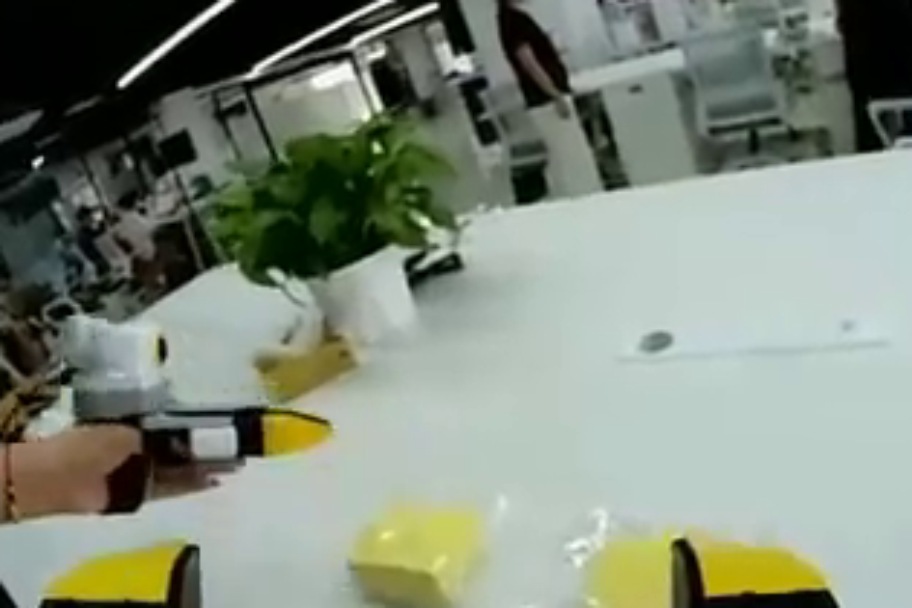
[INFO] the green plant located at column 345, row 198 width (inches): 7.3
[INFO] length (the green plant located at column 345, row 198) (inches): 14.6
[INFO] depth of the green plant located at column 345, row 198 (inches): 33.1
